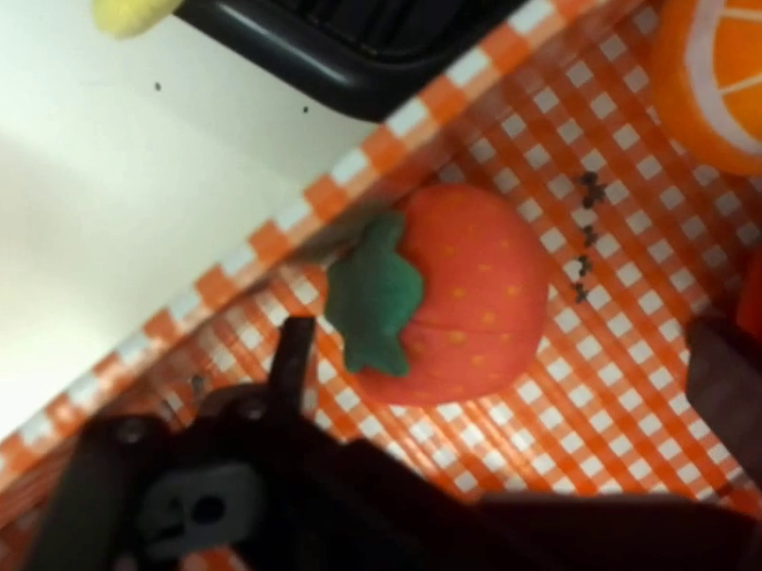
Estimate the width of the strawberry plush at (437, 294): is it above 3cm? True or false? True
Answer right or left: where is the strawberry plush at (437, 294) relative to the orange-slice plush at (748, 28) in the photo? Left
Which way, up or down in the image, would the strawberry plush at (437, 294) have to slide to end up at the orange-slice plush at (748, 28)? Up
